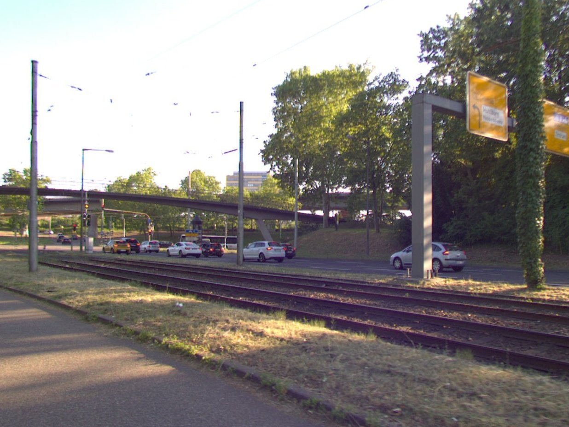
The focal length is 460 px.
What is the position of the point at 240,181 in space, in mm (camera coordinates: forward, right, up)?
(23193, -2193, 1565)

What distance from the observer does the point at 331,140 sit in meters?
44.1

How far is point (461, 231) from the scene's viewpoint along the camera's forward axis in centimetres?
3396

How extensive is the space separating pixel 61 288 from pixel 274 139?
4274 centimetres

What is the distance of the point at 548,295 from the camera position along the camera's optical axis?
1072 centimetres

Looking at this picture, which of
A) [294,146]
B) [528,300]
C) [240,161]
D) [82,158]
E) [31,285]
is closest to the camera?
[528,300]

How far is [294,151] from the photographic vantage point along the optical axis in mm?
53429

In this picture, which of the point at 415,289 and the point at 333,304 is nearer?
the point at 333,304

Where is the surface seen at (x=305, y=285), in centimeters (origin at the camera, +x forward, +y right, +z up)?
(1559, 72, -238)

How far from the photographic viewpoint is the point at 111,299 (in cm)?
1037

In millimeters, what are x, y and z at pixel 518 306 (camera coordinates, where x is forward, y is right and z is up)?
(10127, 5250, -2027)

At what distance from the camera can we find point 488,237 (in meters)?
34.3

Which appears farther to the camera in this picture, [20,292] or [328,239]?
[328,239]

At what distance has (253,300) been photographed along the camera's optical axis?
11.7 meters

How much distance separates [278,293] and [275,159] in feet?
140

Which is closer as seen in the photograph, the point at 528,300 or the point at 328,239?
the point at 528,300

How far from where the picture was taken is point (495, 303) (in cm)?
1053

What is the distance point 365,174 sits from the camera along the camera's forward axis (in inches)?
1754

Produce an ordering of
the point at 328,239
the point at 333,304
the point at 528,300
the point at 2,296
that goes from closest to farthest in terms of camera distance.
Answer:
the point at 333,304, the point at 528,300, the point at 2,296, the point at 328,239

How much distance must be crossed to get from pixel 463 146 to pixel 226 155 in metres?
17.7

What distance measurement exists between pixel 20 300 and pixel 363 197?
126 ft

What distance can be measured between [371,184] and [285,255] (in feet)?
53.4

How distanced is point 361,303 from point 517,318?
3.44 meters
